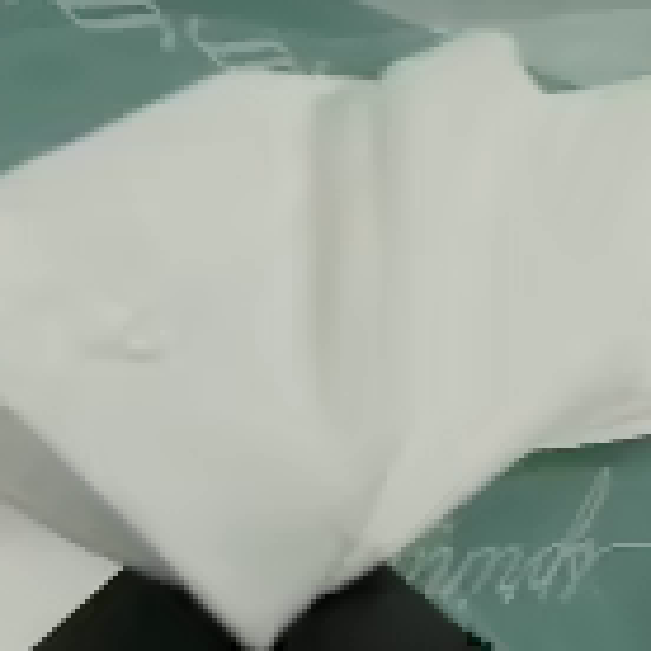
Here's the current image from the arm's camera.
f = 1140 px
Which lies at a shorter distance from the camera: the spot at pixel 200,16 or the spot at pixel 625,502? Answer: the spot at pixel 200,16
How far does the spot at pixel 200,16 sit from the spot at pixel 275,25? Answer: 2.0 centimeters
What depth would a depth sensor at the camera report for the spot at pixel 601,592? Answer: 38.4 centimeters
i need the depth for the spot at pixel 540,77 Answer: 31.5 centimeters
Where along the depth axis is the spot at pixel 648,639, counting from the camera? Answer: 40.9 centimeters
